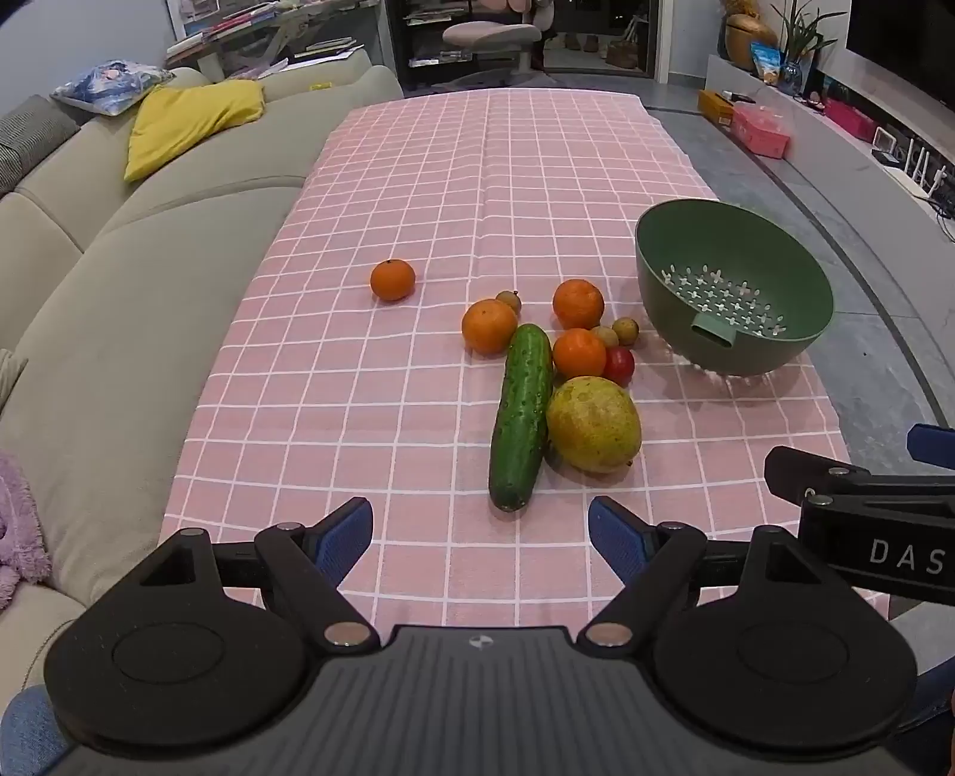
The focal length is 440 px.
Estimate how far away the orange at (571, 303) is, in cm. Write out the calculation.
Physical span ≈ 4.6 cm
Edge pixels: (552, 303), (604, 304)
Span in pixels = √((604 - 552)² + (304 - 303)²) = 52 px
Distance = focal length × physical span / span in pixels = 440 × 4.6 / 52 = 38.9 cm
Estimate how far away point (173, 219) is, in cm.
65.6
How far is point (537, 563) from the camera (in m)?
0.279
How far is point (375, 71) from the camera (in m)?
1.253
